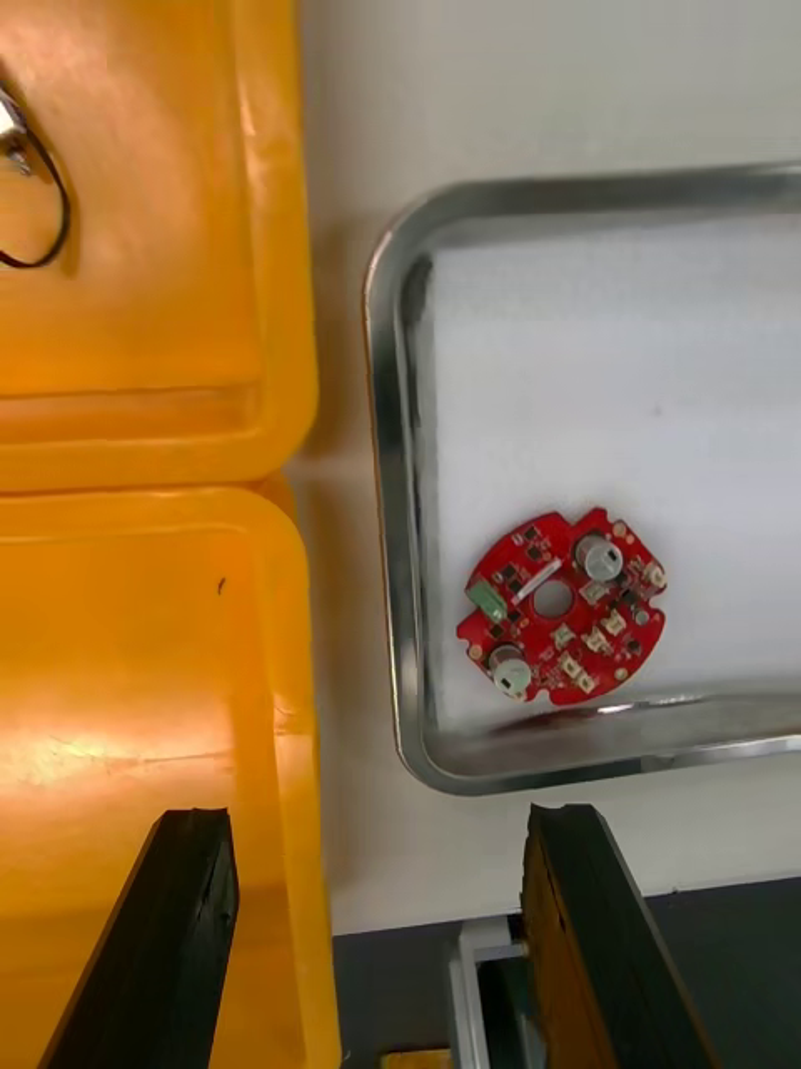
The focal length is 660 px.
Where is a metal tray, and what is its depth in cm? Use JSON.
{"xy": [396, 284], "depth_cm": 22.4}
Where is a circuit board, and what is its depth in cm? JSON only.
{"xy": [583, 610], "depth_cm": 29.5}
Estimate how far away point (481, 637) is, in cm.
29.6
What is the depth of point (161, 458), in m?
0.197
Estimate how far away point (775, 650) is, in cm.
32.6
